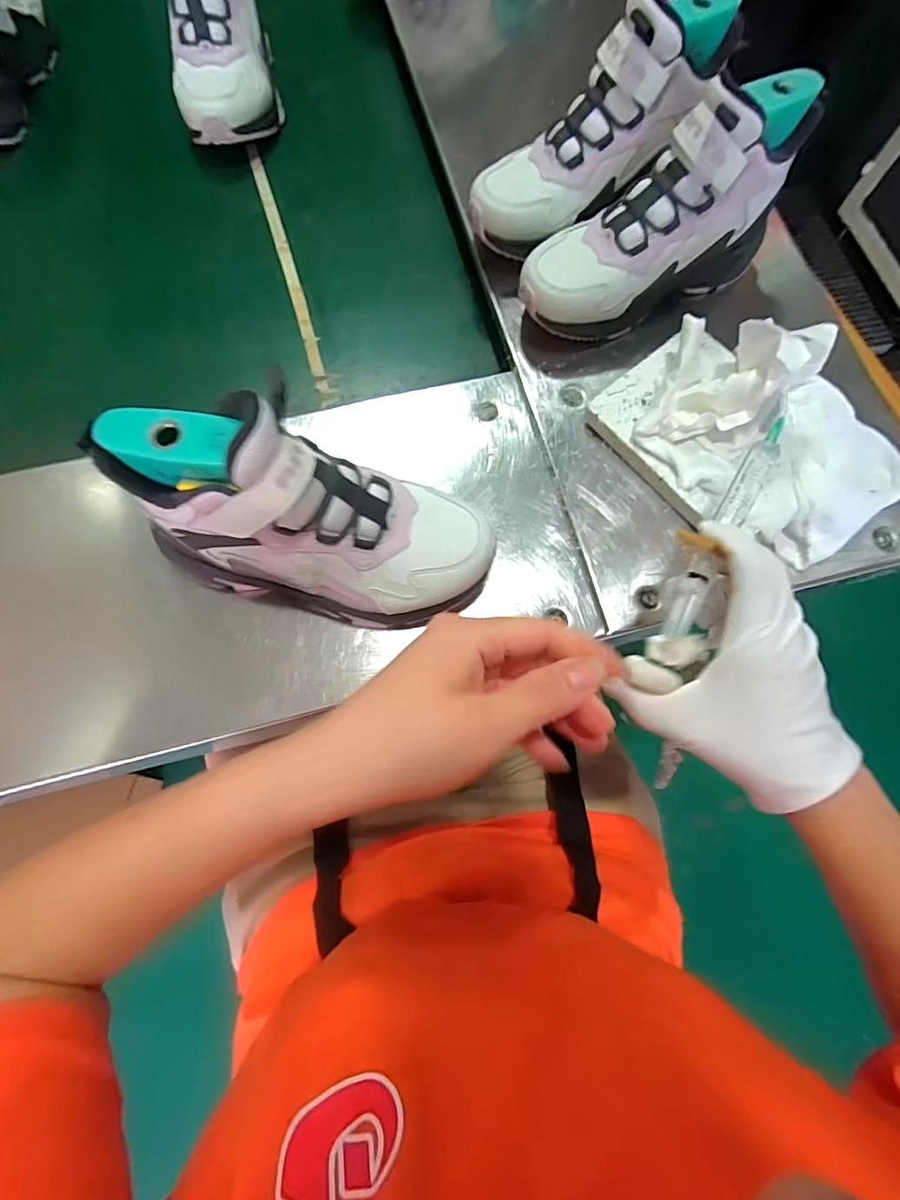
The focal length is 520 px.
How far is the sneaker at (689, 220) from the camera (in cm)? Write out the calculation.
Edge pixels: (546, 331), (820, 74)
Real size parallel to the image plane ≈ 28.5 cm
Apparent size = √((820 - 546)² + (331 - 74)²) = 376 px
Depth = focal length · real size / apparent size = 520 · 28.5 / 376 = 39.4 cm
